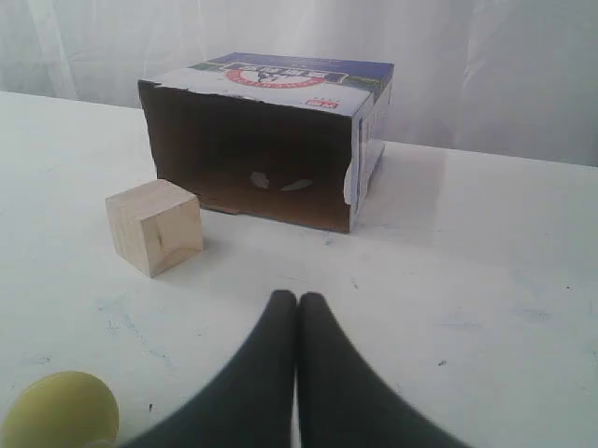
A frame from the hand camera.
- Quick one: fingertip distance to the cube? Roughly is fine.
- about 31 cm
